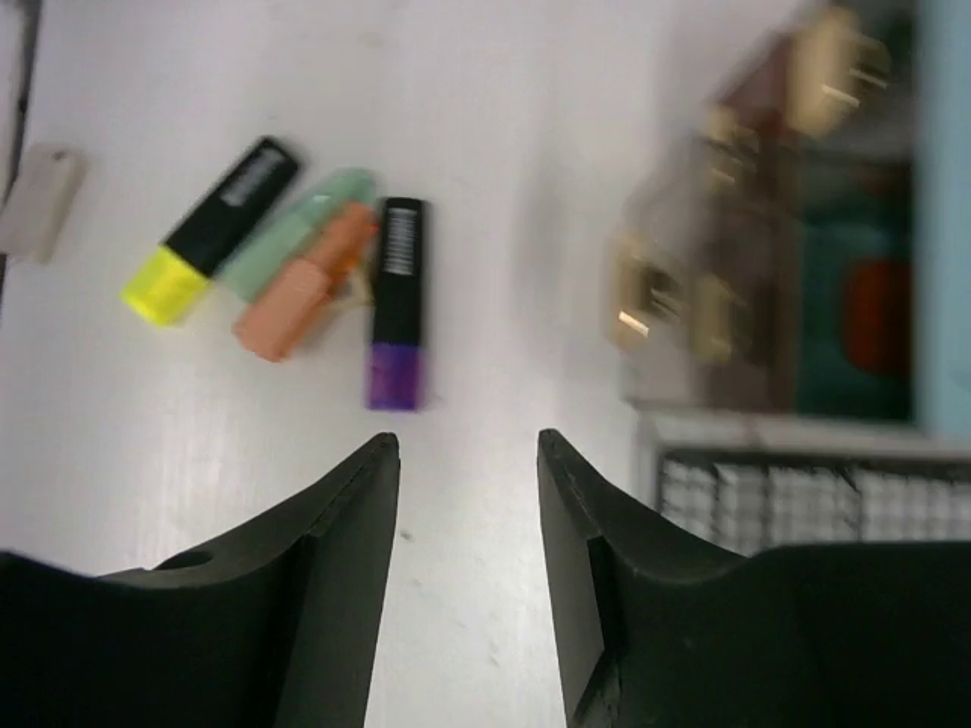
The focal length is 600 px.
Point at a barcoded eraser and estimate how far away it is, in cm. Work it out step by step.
Pixel: (52, 167)
Edge pixels: (16, 258), (61, 146)
Size in the image = sqrt((61 - 16)^2 + (258 - 146)^2) = 121 px
Physical size ≈ 5.7 cm
Distance from the camera = focal length * physical size / size in the image = 600 * 5.7 / 121 = 28.3 cm
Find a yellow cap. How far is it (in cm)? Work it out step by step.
Pixel: (167, 287)
Edge pixels: (142, 316), (185, 262)
Size in the image = sqrt((185 - 142)^2 + (316 - 262)^2) = 69 px
Physical size ≈ 3.2 cm
Distance from the camera = focal length * physical size / size in the image = 600 * 3.2 / 69 = 27.8 cm
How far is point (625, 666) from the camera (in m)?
0.058
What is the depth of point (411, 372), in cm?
28.6
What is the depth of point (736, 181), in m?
0.272
